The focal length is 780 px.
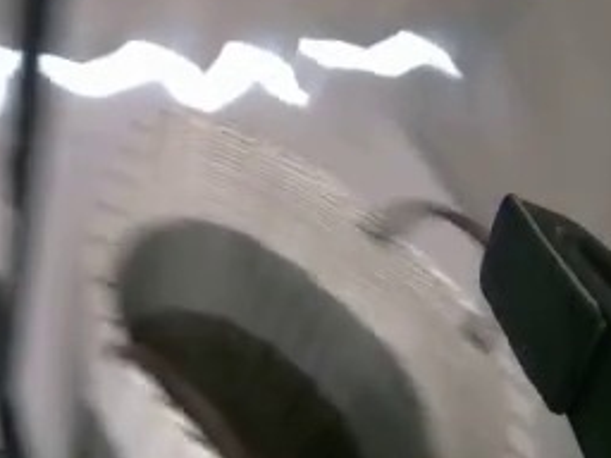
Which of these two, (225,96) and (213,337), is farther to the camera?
(225,96)

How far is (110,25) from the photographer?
1296 millimetres

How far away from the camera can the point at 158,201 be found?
83.2 cm

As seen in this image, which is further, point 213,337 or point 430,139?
point 430,139

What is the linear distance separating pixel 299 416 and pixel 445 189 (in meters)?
0.718

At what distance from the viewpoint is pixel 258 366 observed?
1.020 meters

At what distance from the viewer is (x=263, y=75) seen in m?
1.580

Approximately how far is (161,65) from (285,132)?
10.69 inches

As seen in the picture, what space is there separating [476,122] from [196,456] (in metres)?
1.126

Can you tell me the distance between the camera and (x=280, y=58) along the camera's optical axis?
155.9cm

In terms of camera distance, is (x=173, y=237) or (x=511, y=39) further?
(x=511, y=39)

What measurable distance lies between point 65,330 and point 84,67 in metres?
0.507

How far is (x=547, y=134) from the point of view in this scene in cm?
143.0

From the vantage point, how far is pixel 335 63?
164.7cm

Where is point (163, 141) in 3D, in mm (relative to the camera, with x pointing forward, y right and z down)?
(790, -147, -91)

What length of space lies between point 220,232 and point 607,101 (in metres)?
0.734

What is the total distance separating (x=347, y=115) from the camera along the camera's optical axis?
1.611 meters

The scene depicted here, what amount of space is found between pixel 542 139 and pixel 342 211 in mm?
730

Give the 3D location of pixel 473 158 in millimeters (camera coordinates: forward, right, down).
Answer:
(1576, 311, -136)

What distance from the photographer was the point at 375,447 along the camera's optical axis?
37.14 inches

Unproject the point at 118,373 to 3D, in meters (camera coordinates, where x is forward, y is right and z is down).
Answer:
(0.617, -0.153, 0.118)
